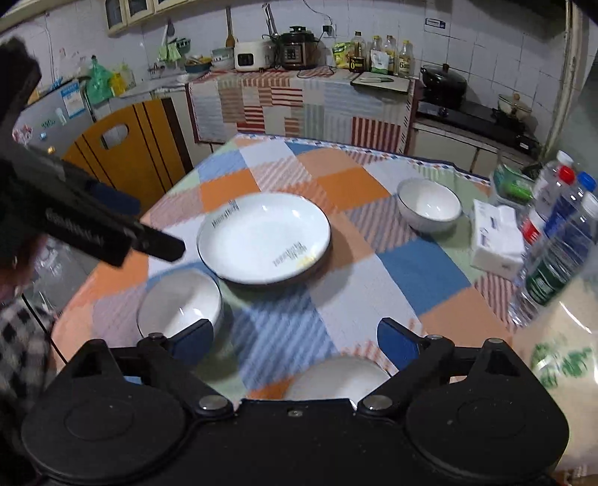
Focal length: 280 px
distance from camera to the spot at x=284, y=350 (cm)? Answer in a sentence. The distance from the camera to the spot at x=284, y=350 is 34.7 centimeters.
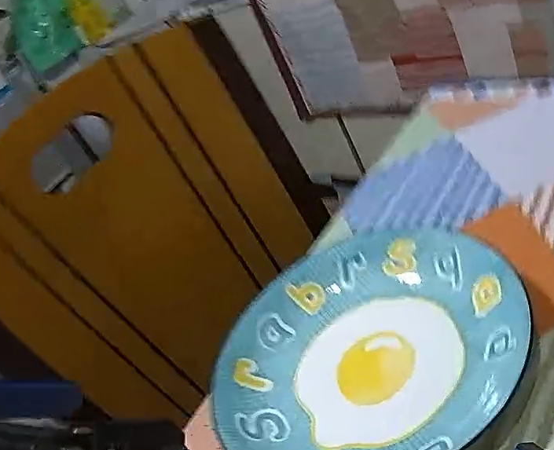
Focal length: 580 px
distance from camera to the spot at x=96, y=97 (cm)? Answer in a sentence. The distance from the camera to the spot at x=96, y=97 is 57.1 centimeters.
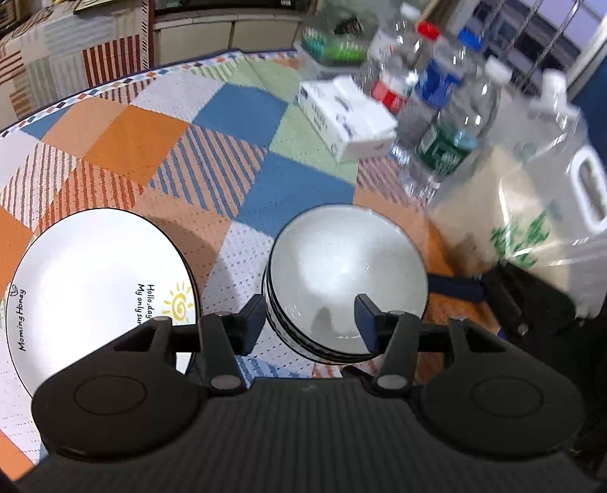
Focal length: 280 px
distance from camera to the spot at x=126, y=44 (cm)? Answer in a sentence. The distance from the camera to the spot at x=126, y=44 is 77.1 centimeters.
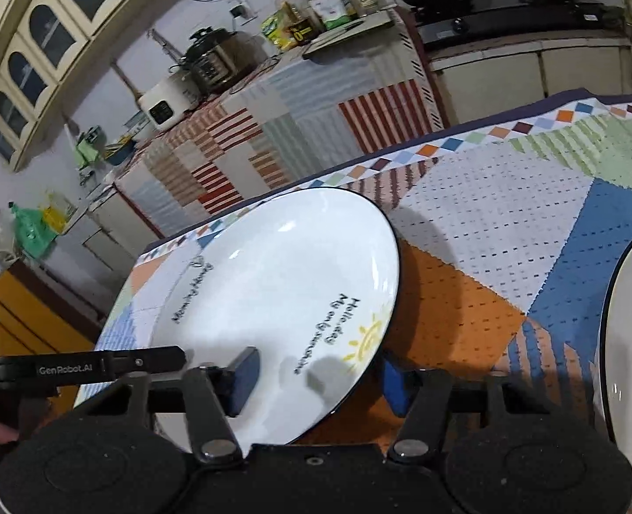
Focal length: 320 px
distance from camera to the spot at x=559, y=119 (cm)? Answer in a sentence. The distance from the camera to the spot at x=559, y=119 is 20.7 centimeters.
